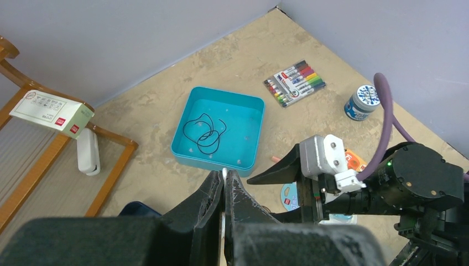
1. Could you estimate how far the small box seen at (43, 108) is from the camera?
388 mm from the camera.
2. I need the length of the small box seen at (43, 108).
Probably 116 mm.
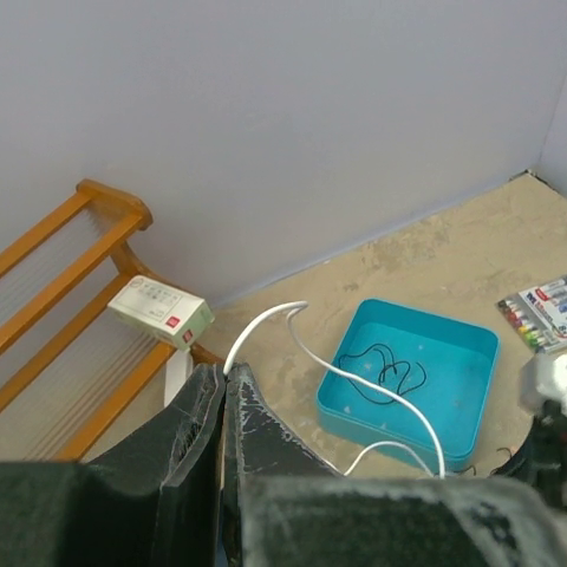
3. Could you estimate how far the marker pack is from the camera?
685 mm from the camera.
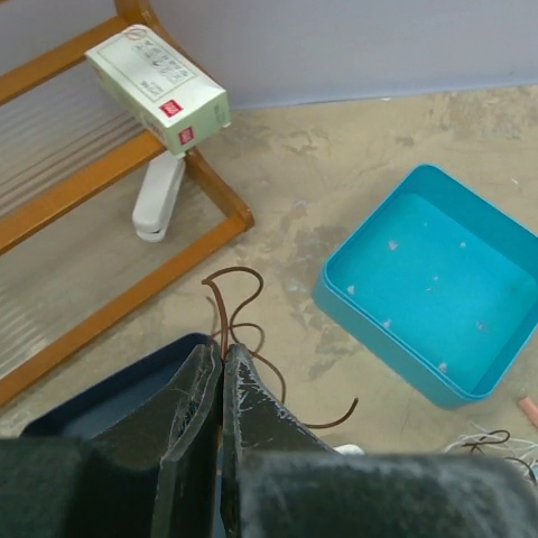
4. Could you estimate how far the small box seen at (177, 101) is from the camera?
350 mm from the camera.
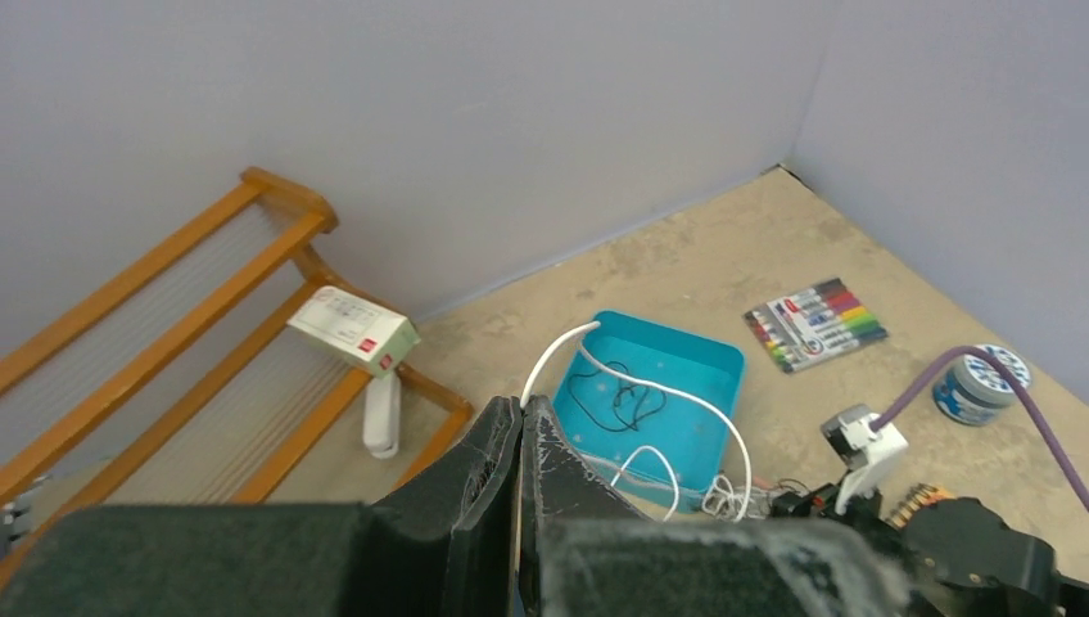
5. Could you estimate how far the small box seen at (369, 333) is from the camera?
499 mm from the camera.
